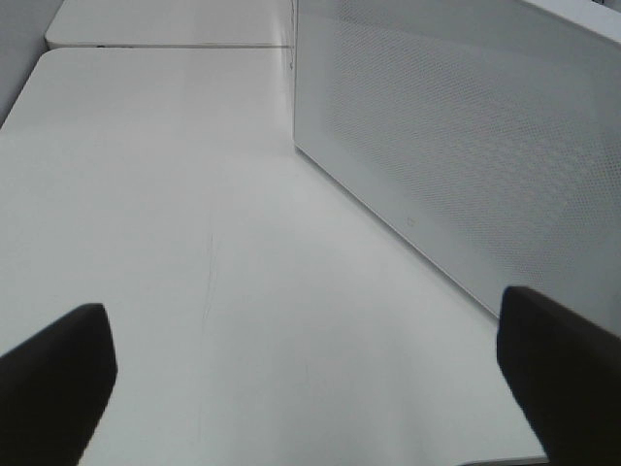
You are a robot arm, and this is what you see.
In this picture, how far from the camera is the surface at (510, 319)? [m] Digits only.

0.115

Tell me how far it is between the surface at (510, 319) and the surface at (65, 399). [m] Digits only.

0.100

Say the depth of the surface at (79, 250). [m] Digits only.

0.455

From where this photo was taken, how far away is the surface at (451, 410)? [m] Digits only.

0.364

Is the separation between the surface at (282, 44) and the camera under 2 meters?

Yes

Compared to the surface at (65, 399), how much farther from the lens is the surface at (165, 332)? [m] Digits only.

0.302

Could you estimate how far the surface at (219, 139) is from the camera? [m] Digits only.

0.573

